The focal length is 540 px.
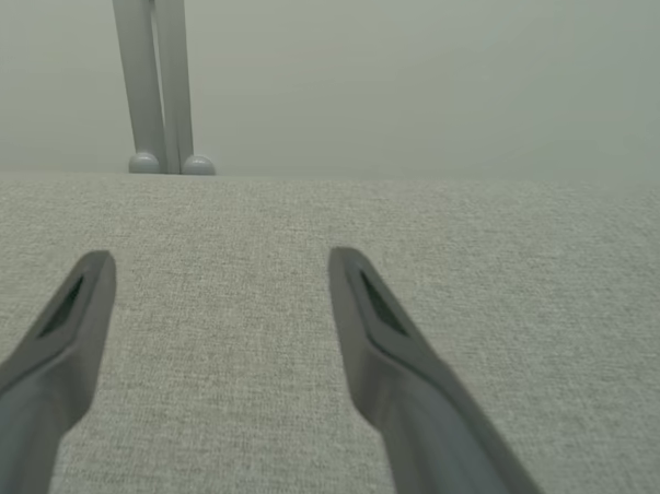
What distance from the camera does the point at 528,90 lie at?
61.4 cm

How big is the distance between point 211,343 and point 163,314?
27 mm

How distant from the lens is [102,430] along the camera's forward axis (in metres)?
0.17

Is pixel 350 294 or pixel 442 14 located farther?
pixel 442 14

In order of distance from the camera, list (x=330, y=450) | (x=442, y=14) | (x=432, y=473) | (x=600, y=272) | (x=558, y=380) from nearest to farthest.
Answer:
1. (x=432, y=473)
2. (x=330, y=450)
3. (x=558, y=380)
4. (x=600, y=272)
5. (x=442, y=14)

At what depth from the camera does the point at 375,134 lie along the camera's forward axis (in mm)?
630

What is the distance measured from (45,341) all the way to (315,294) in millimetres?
166

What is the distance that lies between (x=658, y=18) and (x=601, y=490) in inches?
21.69

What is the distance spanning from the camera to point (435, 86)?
23.73 inches

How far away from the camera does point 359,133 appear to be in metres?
0.63

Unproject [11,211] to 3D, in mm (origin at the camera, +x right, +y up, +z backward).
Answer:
(-180, 20, -275)

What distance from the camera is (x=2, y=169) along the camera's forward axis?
0.63 m

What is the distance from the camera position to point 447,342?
0.729 feet

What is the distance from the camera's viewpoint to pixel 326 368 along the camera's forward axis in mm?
203

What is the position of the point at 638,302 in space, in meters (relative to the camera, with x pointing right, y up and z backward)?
(0.125, -0.023, -0.258)

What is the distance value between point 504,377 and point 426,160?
1.534ft

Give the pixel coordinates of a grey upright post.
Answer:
(170, 13)

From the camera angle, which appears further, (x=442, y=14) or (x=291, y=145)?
(x=291, y=145)
